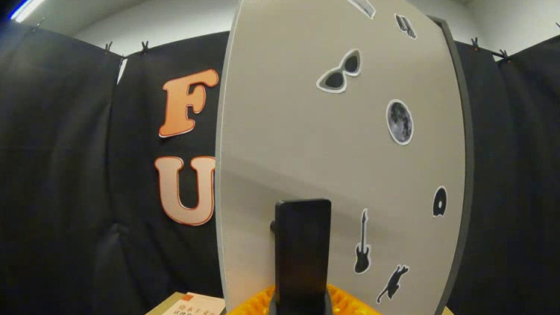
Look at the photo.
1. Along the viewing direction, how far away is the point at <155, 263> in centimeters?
The z-distance from the camera to the point at <155, 263> is 85 centimeters.
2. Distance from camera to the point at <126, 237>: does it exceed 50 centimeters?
yep
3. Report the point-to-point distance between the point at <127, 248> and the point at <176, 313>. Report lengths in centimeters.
The point at <127, 248> and the point at <176, 313> are 51 centimeters apart.
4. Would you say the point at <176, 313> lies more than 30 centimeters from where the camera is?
yep
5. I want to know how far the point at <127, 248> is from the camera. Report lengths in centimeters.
The point at <127, 248> appears at a camera distance of 84 centimeters.
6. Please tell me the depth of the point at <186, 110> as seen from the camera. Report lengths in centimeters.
The picture puts the point at <186, 110> at a depth of 91 centimeters.
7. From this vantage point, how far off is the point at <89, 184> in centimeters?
The estimated depth of the point at <89, 184> from the camera is 79 centimeters.
